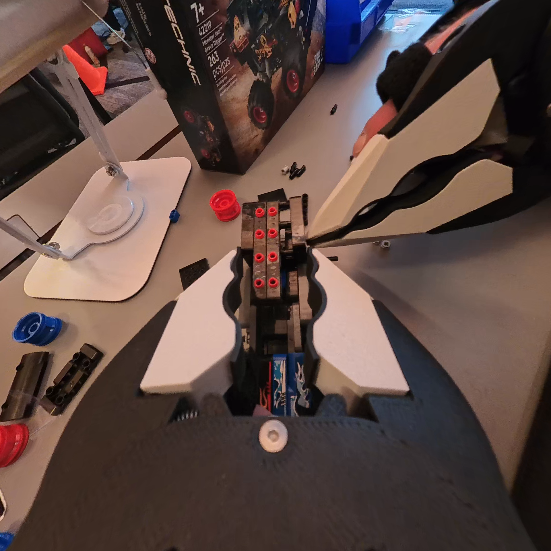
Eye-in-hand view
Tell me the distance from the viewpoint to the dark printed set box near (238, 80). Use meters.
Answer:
0.24 m
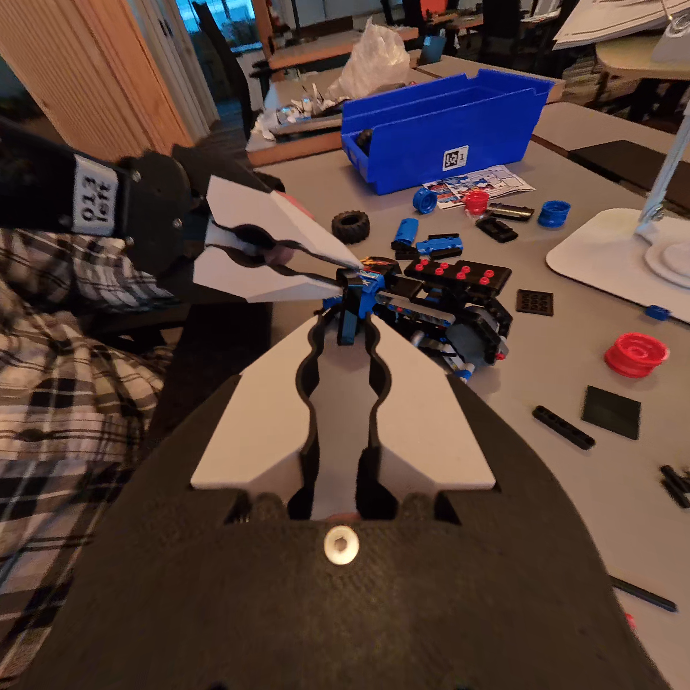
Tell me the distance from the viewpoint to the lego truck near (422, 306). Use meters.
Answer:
0.23 m
